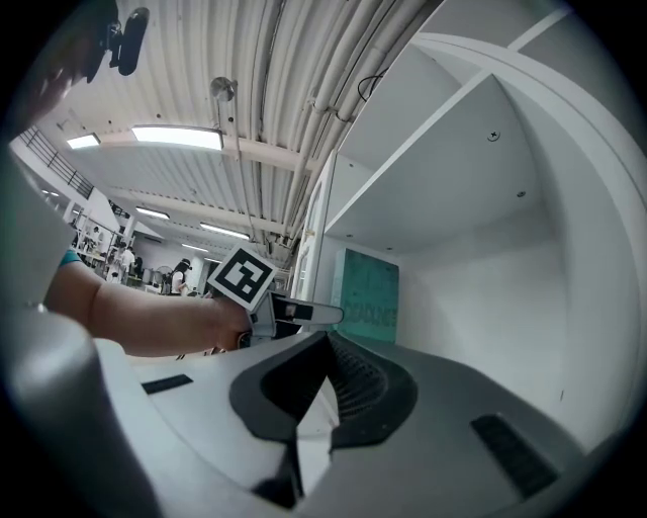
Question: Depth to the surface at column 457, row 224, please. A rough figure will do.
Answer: About 24 cm.

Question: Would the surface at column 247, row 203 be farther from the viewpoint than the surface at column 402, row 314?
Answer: Yes

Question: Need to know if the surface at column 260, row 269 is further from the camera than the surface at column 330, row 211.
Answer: No

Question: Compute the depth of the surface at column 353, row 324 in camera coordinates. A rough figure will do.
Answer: It's about 27 cm away.

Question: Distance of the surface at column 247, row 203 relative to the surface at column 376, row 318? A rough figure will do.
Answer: About 304 cm apart.

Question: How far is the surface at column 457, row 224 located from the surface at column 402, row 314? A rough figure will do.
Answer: About 25 cm, straight-line.

